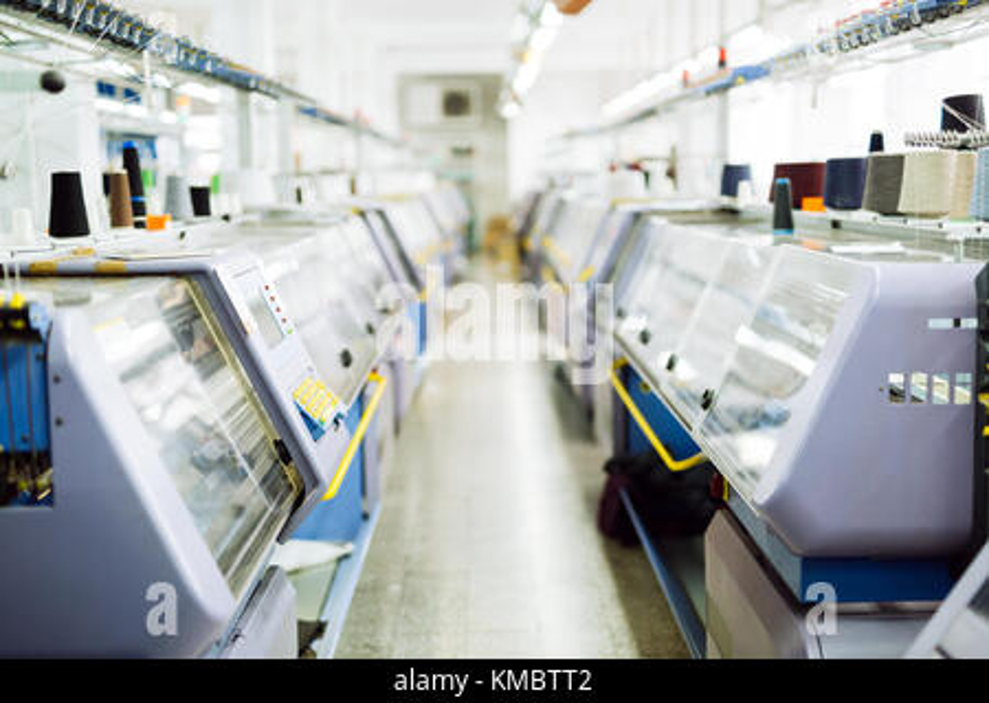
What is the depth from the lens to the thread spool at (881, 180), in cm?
253.0
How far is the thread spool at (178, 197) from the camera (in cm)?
366.4
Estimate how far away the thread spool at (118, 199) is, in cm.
311.1
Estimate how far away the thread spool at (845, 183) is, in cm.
298.7
